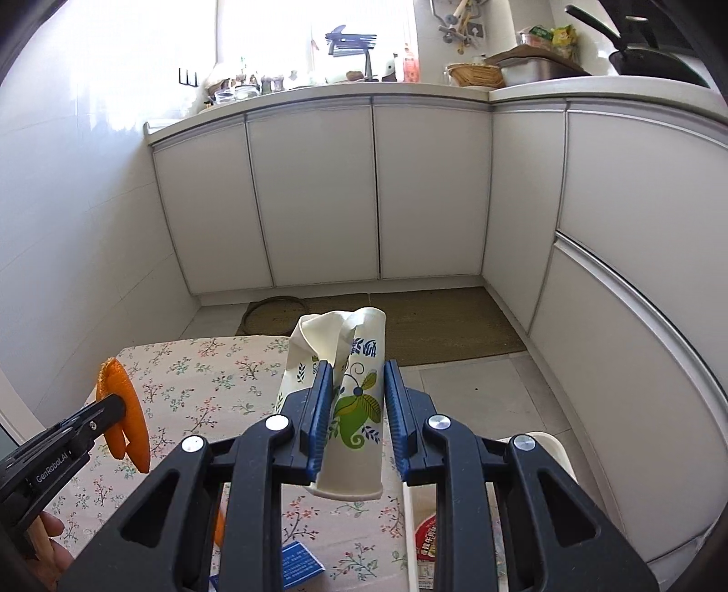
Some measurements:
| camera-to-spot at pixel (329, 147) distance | 77.9 cm |
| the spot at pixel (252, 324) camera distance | 99.9 cm |
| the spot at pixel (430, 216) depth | 90.9 cm |
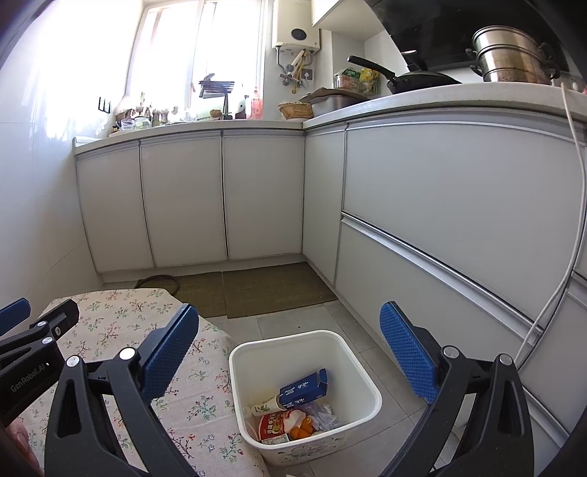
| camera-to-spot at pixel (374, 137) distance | 56.5 cm |
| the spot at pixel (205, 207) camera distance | 101.7 cm |
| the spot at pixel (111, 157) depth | 77.6 cm |
